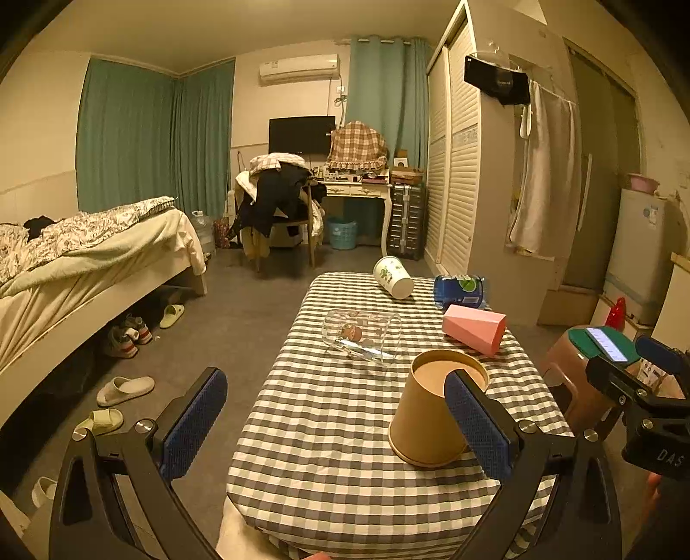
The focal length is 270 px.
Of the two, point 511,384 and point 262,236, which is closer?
point 511,384

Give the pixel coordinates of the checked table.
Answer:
[328, 431]

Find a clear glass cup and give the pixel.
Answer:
[361, 334]

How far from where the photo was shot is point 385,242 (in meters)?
2.452

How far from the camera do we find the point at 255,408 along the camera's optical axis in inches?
10.74

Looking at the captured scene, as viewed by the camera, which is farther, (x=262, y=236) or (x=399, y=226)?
(x=399, y=226)

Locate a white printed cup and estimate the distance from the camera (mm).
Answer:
(393,277), 529 mm

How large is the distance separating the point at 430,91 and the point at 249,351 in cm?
288.4

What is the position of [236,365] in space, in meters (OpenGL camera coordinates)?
(-0.434, -0.312, -1.086)

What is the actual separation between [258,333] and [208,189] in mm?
2577

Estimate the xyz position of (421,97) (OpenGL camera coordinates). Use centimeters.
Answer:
(89.8, 206.6, -210.3)

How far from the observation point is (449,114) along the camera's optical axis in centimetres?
157.1

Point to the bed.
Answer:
(86,259)

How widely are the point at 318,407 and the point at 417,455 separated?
4.87 inches

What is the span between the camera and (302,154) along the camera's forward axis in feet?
8.398

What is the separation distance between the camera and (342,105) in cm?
231.3

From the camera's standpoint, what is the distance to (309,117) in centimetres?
236.8

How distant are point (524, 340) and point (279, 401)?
1.505m

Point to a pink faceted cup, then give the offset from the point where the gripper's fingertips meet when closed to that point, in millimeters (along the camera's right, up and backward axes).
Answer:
(475, 328), offset (207, -16, -224)

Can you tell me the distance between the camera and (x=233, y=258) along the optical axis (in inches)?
95.68

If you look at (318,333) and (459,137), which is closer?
(318,333)

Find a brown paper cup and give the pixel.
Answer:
[425, 414]

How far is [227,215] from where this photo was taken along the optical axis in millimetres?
2961
